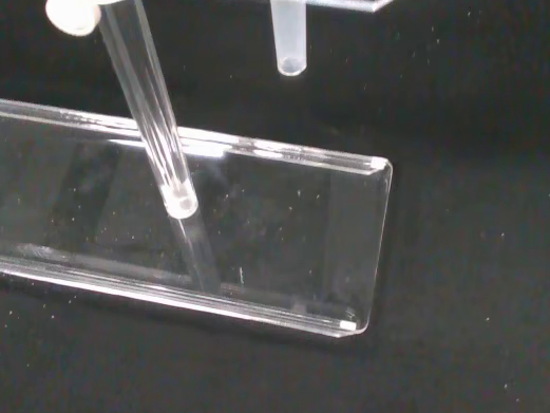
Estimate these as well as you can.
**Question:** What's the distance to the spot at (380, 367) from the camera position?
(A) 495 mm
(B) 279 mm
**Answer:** (B) 279 mm

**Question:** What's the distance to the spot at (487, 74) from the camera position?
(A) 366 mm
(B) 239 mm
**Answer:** (A) 366 mm

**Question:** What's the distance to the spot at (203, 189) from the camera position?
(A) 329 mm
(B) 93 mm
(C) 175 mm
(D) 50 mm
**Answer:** (A) 329 mm

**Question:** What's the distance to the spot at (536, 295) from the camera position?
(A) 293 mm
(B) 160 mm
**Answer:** (A) 293 mm

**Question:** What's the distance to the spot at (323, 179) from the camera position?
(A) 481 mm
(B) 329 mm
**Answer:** (B) 329 mm

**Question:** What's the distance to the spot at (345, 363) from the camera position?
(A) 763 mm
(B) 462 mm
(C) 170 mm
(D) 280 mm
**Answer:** (D) 280 mm

